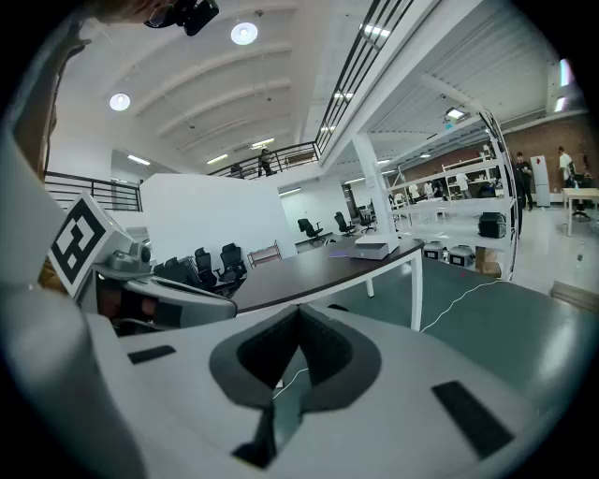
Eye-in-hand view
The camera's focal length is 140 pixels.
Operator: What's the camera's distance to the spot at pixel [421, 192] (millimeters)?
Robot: I'd say 5737 millimeters.
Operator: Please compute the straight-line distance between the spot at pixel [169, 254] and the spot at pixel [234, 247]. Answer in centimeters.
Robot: About 172.4 centimeters.
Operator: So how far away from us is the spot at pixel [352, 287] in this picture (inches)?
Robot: That's 71.9 inches.
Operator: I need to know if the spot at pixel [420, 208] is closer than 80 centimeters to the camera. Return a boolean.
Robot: false
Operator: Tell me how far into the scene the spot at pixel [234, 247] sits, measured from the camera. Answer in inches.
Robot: Depth: 122.1 inches.
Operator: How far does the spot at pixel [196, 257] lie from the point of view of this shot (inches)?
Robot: Somewhere near 104.3 inches.
